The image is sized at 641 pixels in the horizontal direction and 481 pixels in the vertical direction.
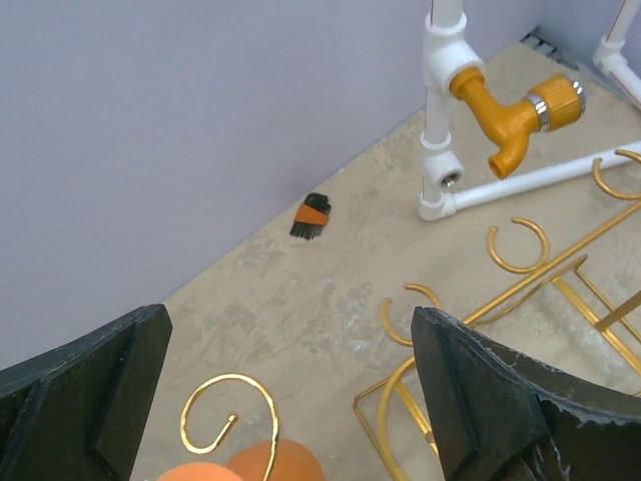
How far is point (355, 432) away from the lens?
20.70 inches

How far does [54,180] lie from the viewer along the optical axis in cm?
42.7

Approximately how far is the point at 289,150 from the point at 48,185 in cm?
30.6

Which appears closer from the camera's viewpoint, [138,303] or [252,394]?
[252,394]

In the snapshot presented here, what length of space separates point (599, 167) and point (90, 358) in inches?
26.99

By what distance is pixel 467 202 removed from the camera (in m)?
0.62

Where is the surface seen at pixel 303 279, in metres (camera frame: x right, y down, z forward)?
(-0.025, 0.056, 0.630)

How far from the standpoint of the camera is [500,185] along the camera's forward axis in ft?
2.04

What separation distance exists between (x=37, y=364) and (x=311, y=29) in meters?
0.50

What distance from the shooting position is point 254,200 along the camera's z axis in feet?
2.09

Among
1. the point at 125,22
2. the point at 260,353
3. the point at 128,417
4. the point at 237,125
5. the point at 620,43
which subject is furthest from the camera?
the point at 620,43

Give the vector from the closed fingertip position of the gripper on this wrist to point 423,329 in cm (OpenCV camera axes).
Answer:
(4.3, 0.2, -1.4)

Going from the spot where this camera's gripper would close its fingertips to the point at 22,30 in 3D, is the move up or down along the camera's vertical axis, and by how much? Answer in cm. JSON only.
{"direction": "up", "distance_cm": 19.1}

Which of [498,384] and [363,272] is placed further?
[363,272]

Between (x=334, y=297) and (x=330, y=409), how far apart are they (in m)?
0.15

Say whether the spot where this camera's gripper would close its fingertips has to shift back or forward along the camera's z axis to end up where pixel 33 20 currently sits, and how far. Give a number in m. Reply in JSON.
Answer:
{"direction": "forward", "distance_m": 0.186}

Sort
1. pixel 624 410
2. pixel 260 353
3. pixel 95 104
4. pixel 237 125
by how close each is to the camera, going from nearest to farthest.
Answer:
pixel 624 410, pixel 95 104, pixel 237 125, pixel 260 353

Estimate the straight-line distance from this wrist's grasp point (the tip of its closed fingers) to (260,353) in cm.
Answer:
46.6

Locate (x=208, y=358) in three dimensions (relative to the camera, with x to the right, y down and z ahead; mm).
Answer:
(-156, 164, 598)

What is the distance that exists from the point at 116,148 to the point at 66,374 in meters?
0.42

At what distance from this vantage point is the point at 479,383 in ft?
0.30

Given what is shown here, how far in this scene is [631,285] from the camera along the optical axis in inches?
21.88

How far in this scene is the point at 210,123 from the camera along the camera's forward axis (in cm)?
50.2

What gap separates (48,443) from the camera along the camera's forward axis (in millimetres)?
77

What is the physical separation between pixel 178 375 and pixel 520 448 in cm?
58.7

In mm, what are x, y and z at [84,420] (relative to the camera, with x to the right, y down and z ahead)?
(-50, 38, 90)
